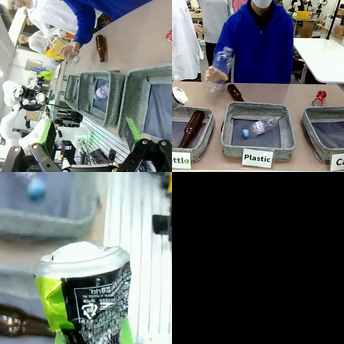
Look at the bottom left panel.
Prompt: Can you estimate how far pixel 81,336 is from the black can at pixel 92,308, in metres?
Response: I get 0.020 m.

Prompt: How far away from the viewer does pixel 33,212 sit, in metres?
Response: About 0.435 m from the camera.

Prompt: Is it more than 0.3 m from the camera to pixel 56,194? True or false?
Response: true

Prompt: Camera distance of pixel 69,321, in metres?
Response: It's roughly 0.117 m from the lens.

